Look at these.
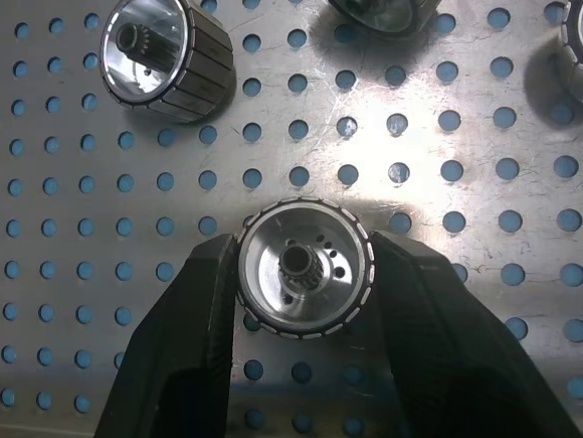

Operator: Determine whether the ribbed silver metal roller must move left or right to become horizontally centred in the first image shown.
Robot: Right.
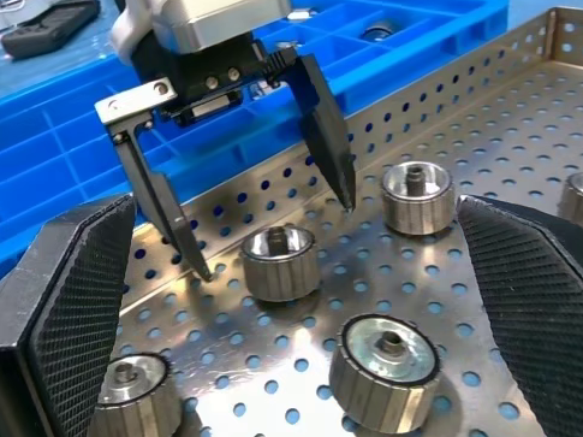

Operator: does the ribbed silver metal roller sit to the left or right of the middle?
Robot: Right.
